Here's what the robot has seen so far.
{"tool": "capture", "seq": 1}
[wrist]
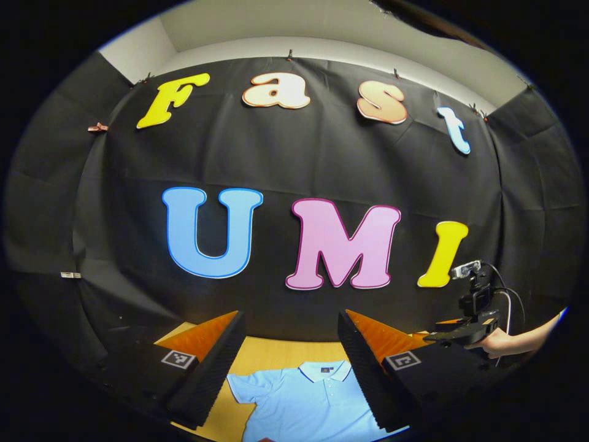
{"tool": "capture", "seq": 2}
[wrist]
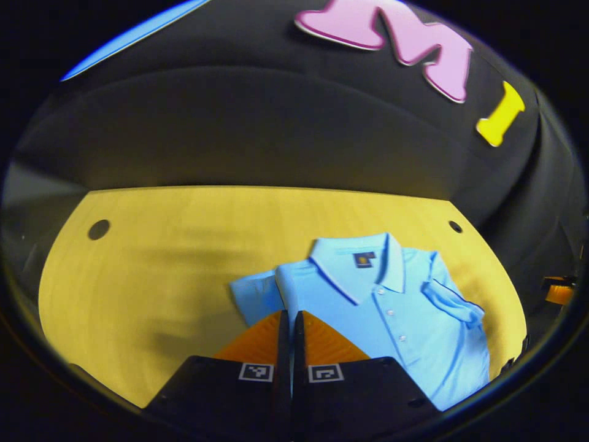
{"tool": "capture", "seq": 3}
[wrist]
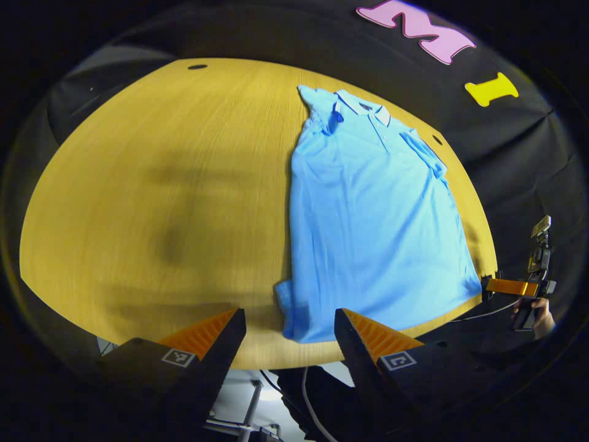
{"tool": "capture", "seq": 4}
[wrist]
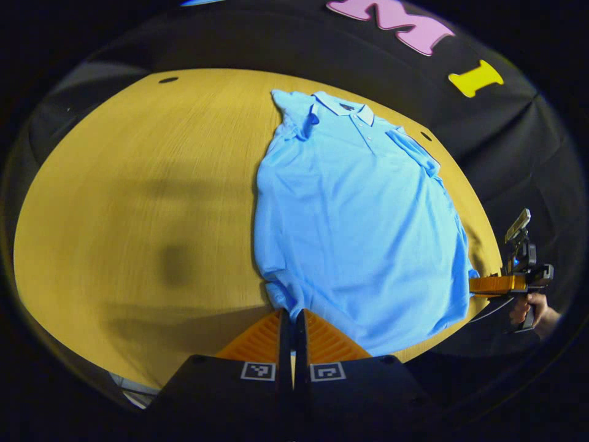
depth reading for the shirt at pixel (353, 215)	9 in
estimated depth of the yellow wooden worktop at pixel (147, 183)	6 in
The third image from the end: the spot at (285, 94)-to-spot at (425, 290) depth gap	2 in
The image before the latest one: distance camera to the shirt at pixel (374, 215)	10 in
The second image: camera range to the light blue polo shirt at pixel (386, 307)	9 in
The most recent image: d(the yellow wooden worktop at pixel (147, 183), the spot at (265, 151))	6 in
